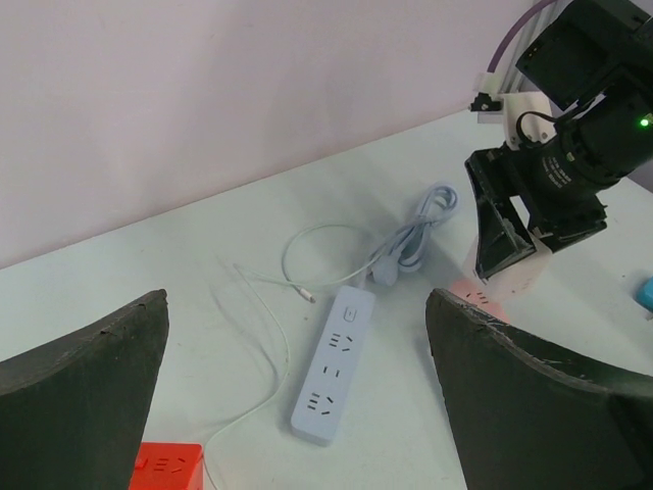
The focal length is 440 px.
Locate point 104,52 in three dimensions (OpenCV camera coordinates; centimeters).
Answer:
(-22.8, -19.7, 43.5)

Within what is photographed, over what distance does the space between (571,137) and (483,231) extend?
0.115 metres

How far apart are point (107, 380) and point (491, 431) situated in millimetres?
89

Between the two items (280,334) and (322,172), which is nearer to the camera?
(280,334)

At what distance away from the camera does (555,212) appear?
14.98 inches

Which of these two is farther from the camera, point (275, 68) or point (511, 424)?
point (275, 68)

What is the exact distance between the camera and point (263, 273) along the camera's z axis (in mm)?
551

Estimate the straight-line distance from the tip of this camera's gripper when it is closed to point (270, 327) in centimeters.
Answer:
36.5

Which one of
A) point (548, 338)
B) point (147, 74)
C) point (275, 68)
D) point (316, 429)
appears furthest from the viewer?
point (275, 68)

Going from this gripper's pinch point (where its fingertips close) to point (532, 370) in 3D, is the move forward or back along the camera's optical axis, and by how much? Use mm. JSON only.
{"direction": "back", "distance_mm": 65}

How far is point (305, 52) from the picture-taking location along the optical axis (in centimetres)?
56.9

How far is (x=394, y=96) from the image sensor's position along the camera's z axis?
717 millimetres

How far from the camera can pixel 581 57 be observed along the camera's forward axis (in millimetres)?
313

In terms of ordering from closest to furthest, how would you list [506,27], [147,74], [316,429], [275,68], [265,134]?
[316,429] < [147,74] < [275,68] < [265,134] < [506,27]

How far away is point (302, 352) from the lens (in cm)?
48.2

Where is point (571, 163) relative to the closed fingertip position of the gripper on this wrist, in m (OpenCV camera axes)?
(0.201, -0.082, 0.203)

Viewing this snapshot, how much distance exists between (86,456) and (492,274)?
1.341 ft

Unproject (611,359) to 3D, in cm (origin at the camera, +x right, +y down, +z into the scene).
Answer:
(31.6, 12.8, 50.4)

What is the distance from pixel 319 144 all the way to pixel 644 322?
48.8cm

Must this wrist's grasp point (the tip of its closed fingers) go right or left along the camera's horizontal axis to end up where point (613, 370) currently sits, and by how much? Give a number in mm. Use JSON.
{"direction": "right", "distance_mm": 64}

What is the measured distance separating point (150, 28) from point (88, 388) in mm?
456

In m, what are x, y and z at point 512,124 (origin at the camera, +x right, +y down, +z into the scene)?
(0.167, -0.109, 0.405)

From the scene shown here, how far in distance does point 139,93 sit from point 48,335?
0.291m

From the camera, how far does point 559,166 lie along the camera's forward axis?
36.1 cm

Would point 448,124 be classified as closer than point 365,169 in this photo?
No

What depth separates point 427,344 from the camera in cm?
50.0

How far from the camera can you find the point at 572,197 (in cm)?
37.3
